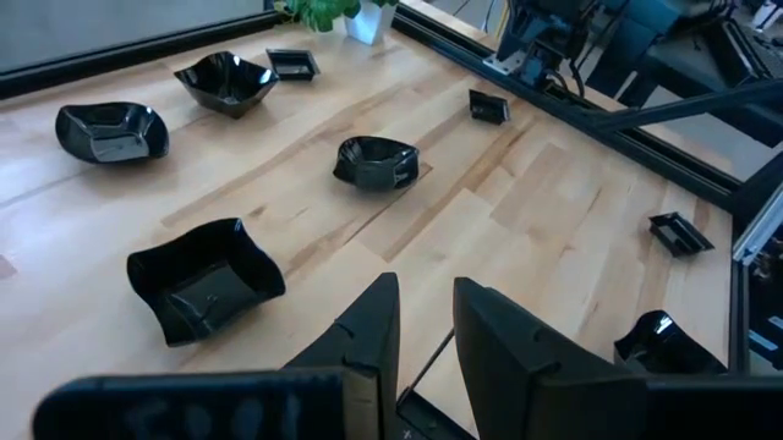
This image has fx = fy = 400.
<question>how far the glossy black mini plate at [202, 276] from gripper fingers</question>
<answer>0.271 meters</answer>
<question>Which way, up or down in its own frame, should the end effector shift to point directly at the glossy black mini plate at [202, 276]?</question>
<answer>down</answer>
